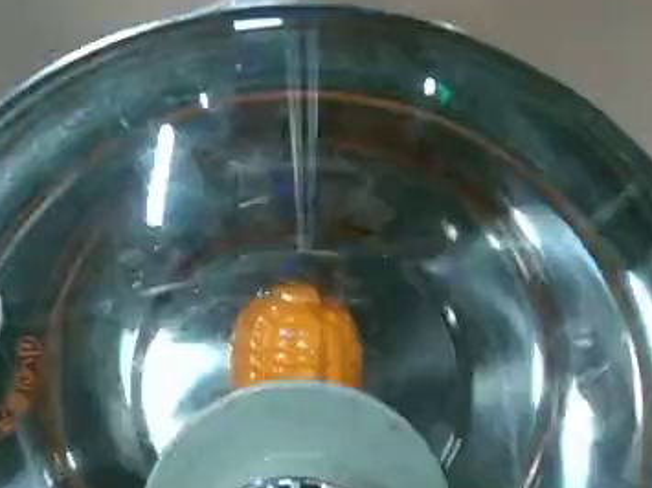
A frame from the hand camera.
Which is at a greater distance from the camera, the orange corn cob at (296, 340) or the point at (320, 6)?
The orange corn cob at (296, 340).

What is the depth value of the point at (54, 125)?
0.182 m.

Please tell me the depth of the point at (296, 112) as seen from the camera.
0.193 m.

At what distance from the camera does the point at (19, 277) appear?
0.195 m.

